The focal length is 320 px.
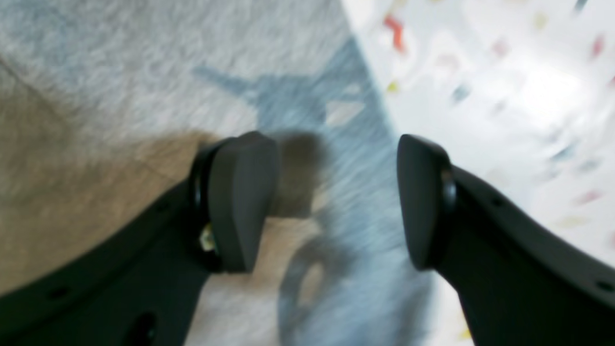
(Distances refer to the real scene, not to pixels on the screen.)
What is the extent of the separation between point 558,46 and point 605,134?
0.169 ft

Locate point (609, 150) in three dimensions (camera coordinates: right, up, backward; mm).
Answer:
(153, 12, -151)

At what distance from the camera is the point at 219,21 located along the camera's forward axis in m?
0.146

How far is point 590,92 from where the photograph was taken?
5.75 inches

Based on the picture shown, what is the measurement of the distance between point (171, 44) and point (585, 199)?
21.9 centimetres

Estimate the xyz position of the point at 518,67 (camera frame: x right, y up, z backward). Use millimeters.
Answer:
(102, 51, -145)

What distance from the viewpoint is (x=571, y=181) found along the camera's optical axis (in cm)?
15.5

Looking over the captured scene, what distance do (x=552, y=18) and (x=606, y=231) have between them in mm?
114

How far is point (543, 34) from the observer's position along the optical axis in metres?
0.142

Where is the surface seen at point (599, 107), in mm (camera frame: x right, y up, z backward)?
(145, 32, -147)

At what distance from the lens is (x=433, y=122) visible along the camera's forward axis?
0.152 metres

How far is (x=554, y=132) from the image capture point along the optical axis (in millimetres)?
150

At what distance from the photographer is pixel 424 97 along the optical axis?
0.493ft

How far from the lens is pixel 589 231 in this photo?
0.521ft

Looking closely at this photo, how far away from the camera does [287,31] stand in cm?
14.6

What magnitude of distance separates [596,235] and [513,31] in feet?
0.381

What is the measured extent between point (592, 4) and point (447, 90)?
7.8cm
